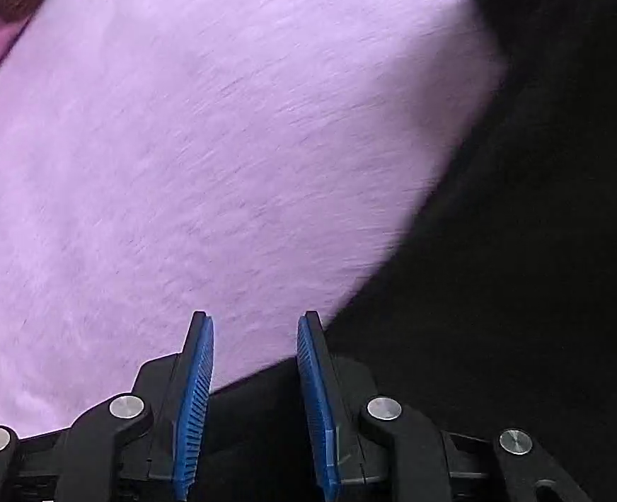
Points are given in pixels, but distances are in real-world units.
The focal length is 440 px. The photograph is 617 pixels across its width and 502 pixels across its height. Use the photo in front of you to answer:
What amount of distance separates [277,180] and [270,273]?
3.8 centimetres

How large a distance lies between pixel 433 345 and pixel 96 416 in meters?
0.099

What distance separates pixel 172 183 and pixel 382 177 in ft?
0.329

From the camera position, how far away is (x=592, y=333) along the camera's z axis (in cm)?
10.7

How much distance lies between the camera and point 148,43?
23.4cm

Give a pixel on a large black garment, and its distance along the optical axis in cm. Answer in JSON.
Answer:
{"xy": [609, 260], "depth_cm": 10.6}

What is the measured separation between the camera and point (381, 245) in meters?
0.152

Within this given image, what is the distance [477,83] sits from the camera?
0.148 metres

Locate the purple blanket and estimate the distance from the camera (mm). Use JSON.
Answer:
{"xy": [185, 119], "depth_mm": 205}

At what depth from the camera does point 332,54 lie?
17.8cm

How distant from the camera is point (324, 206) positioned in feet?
0.540

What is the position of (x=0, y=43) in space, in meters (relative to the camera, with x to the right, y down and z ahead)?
(-0.303, -0.209, 0.323)

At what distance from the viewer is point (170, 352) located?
18.0 cm

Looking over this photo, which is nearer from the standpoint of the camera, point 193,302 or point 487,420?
point 487,420

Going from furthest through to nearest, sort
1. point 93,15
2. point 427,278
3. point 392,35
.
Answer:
1. point 93,15
2. point 392,35
3. point 427,278

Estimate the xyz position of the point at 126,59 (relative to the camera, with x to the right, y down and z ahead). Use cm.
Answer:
(-11.2, -12.1, 24.0)

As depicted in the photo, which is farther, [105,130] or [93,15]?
[93,15]

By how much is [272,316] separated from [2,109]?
1.092ft

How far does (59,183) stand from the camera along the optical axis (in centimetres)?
24.0
